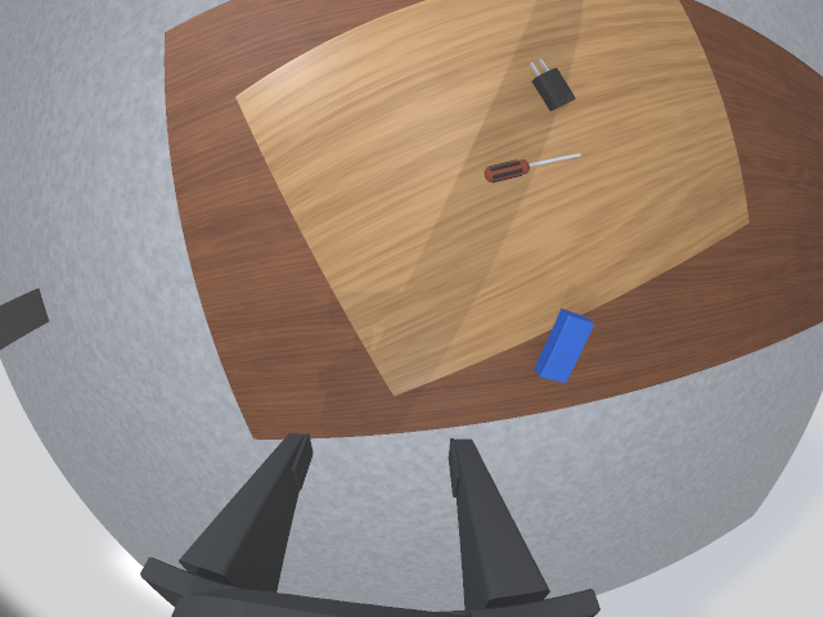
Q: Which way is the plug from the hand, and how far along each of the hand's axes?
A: 6.1 in to the right, 7.9 in up, 10.2 in forward
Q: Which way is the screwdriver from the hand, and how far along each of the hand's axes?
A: 4.7 in to the right, 4.1 in up, 10.6 in forward
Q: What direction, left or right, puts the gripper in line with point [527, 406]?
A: Right
